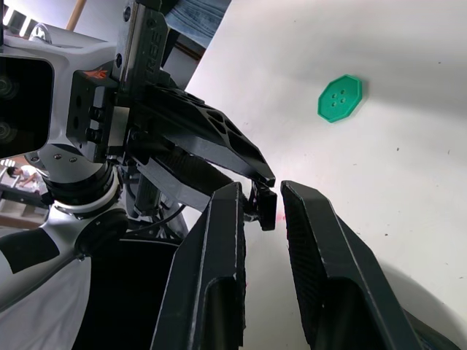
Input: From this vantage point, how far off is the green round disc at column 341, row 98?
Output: Depth: 26.3 centimeters.
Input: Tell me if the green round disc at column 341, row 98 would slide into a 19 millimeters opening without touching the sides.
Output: Nope
